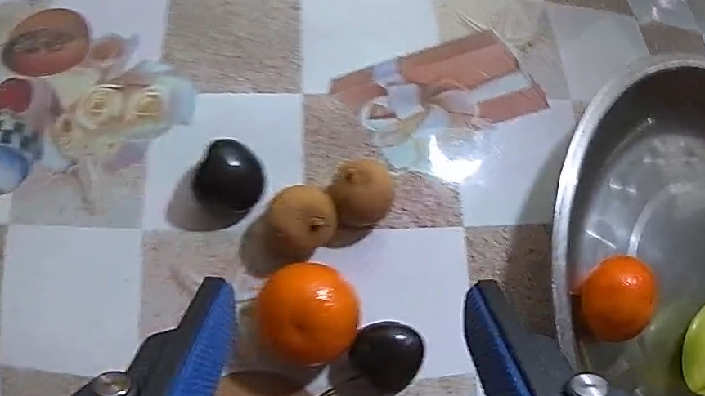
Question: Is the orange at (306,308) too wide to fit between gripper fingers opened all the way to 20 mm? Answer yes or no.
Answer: Yes

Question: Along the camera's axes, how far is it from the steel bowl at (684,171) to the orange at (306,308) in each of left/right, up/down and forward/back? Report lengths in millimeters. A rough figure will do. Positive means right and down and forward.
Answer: (-199, 41, -72)

